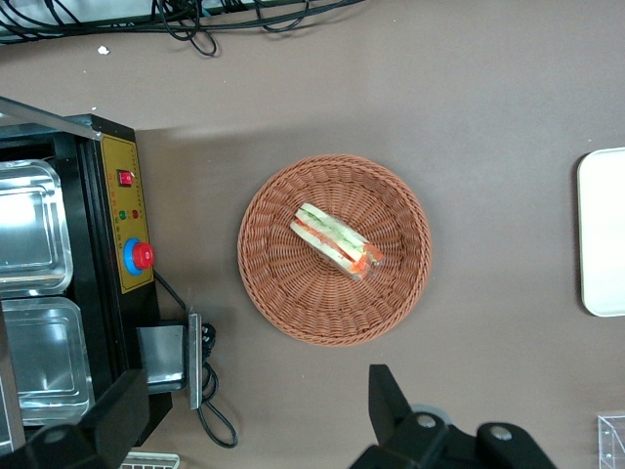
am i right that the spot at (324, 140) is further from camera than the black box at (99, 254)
yep
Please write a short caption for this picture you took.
A wrapped sandwich in a woven basket beside a machine with a yellow panel.
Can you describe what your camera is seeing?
A wrapped sandwich sits in a round wicker basket on a grey surface, with a black machine with a yellow control panel to the left and a white object at the right edge.
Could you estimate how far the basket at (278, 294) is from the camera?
0.618 metres
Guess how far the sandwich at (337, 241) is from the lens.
0.518 metres
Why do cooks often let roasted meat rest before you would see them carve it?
Resting helps the meat hold on to its juices when it is cut.
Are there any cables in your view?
Yes, there are black cables in view.
